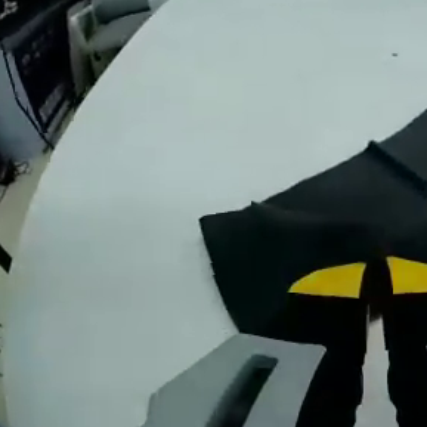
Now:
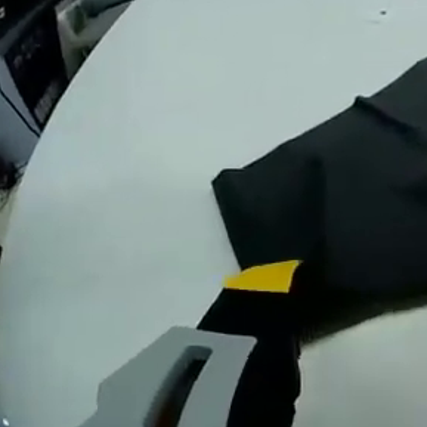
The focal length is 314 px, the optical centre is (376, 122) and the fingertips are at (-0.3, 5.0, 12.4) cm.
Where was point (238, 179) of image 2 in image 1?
[256, 214]
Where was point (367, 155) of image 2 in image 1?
[375, 199]
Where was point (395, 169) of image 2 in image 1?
[400, 213]
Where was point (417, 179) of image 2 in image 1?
[419, 224]
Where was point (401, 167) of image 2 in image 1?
[405, 213]
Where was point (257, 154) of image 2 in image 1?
[275, 190]
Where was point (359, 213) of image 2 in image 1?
[366, 252]
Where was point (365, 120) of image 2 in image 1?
[376, 164]
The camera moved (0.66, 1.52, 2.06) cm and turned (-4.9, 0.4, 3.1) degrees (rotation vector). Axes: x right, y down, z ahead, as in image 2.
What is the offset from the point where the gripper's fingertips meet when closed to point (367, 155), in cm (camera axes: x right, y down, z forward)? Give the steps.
Match in image 1: (375, 199)
Lens distortion: too large to triangulate
Depth ≈ 21.6 cm
Right of the camera = (x - centre x) × depth / focal length = (367 - 376) × 21.6 / 314 = -0.6 cm
Down from the camera = (y - centre y) × depth / focal length = (155 - 122) × 21.6 / 314 = 2.3 cm
From the fingertips = (right, down, depth) - fingertips = (-0.6, 2.3, 21.6) - (-0.3, 5.0, 12.4) = (-0.3, -2.7, 9.2) cm
Between the fingers? no
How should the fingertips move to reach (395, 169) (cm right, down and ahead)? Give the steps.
Match in image 1: (400, 213)
Lens distortion: too large to triangulate
Depth ≈ 20.8 cm
Right of the camera = (x - centre x) × depth / focal length = (395 - 376) × 20.8 / 314 = 1.3 cm
Down from the camera = (y - centre y) × depth / focal length = (169 - 122) × 20.8 / 314 = 3.1 cm
From the fingertips = (right, down, depth) - fingertips = (1.3, 3.1, 20.8) - (-0.3, 5.0, 12.4) = (1.6, -1.9, 8.4) cm
Between the fingers? no
